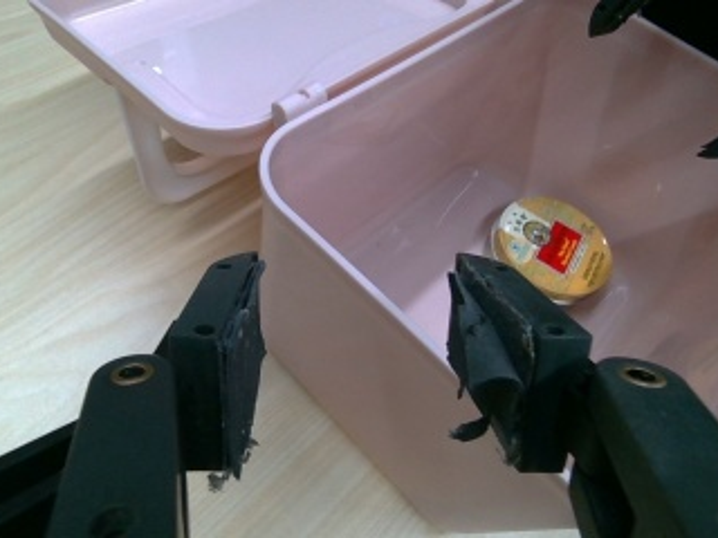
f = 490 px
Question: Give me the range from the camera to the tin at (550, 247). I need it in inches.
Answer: 12

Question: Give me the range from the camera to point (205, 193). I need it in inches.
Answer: 12

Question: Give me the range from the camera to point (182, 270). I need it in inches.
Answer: 10

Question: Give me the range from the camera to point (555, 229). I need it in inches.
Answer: 12

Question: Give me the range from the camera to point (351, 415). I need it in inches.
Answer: 8

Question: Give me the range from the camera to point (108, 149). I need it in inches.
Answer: 12

